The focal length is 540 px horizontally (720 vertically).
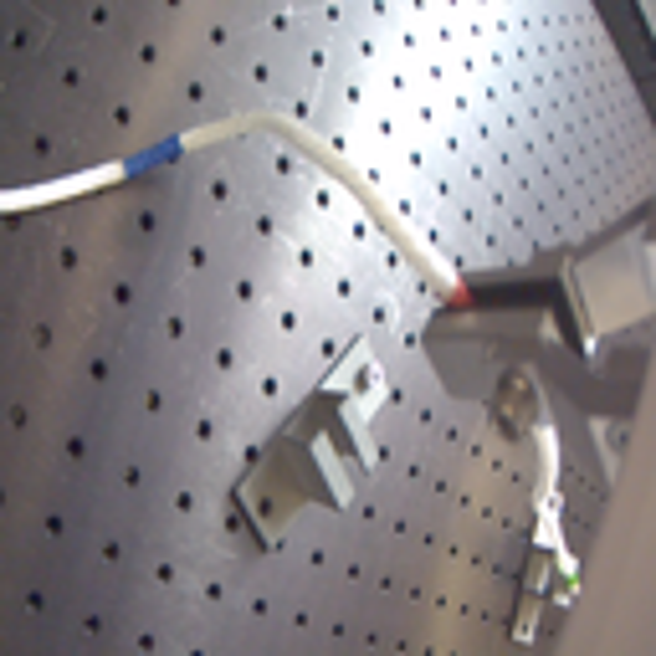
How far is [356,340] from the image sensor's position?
263 mm

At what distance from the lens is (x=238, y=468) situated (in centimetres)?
22.7

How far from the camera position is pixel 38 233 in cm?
17.8

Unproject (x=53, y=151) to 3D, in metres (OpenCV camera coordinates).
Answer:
(-0.106, -0.052, 0.182)

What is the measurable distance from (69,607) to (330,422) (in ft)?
0.413

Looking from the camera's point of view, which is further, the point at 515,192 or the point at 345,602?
the point at 515,192

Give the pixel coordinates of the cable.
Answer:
(335, 161)

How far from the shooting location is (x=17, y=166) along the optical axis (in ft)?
0.570

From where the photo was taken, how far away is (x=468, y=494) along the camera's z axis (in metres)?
0.318

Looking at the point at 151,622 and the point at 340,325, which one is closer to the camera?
the point at 151,622

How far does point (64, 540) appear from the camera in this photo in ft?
0.598

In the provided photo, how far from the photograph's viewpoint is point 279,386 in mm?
240

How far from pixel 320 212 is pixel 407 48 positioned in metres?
0.110

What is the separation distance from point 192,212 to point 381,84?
0.122 meters

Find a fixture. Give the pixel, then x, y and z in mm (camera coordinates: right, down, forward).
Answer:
(320, 448), at (-5, 36, 219)

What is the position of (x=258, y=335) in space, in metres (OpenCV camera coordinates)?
(-0.032, 0.001, 0.234)

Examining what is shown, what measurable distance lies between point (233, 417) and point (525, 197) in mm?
240

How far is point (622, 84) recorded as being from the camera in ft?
1.566

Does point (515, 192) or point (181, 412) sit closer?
point (181, 412)
